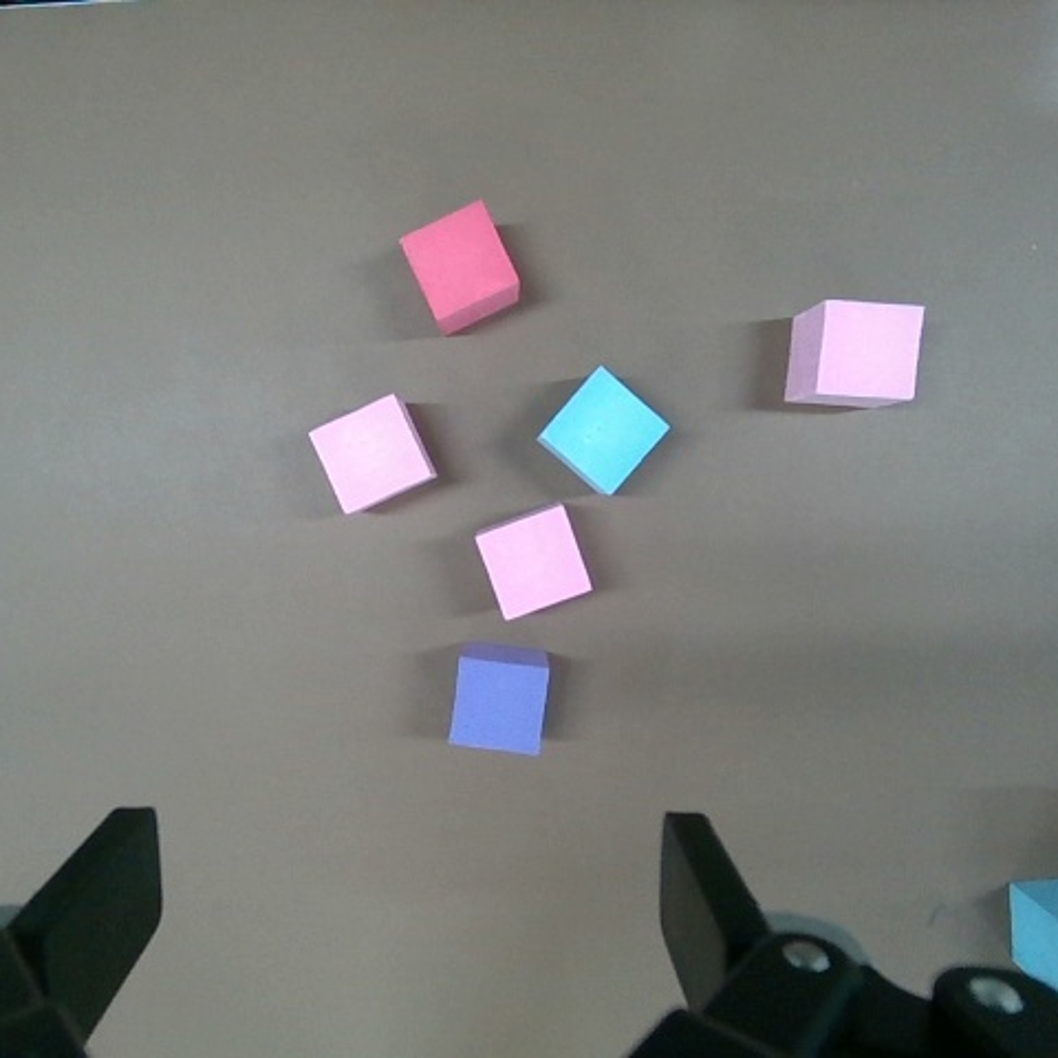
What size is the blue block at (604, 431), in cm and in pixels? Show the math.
Physical size: about 6.3 cm
Edge pixels: (572, 468), (636, 395)
Size in the image = sqrt((636 - 572)^2 + (468 - 395)^2) = 97 px
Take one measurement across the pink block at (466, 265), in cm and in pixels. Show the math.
Physical size: about 5.7 cm
Edge pixels: (422, 287), (502, 249)
Size in the image = sqrt((502 - 422)^2 + (287 - 249)^2) = 89 px
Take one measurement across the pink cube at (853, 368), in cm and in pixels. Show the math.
Physical size: about 6.5 cm
Edge pixels: (851, 406), (857, 303)
Size in the image = sqrt((857 - 851)^2 + (406 - 303)^2) = 103 px
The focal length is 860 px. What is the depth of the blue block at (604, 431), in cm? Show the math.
Distance = focal length * physical size / size in the image = 860 * 6.3 / 97 = 55.9 cm
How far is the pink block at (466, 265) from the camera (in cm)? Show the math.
Distance = focal length * physical size / size in the image = 860 * 5.7 / 89 = 55.1 cm
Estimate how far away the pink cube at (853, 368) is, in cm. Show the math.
Distance = focal length * physical size / size in the image = 860 * 6.5 / 103 = 54.3 cm
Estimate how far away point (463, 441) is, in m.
0.621
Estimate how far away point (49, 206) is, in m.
0.624
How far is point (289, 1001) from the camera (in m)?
0.660
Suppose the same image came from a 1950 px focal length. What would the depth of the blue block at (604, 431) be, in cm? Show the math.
Distance = focal length * physical size / size in the image = 1950 * 6.3 / 97 = 126.6 cm
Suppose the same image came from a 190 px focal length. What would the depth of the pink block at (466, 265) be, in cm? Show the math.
Distance = focal length * physical size / size in the image = 190 * 5.7 / 89 = 12.2 cm
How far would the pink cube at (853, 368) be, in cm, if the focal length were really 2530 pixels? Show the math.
Distance = focal length * physical size / size in the image = 2530 * 6.5 / 103 = 159.7 cm
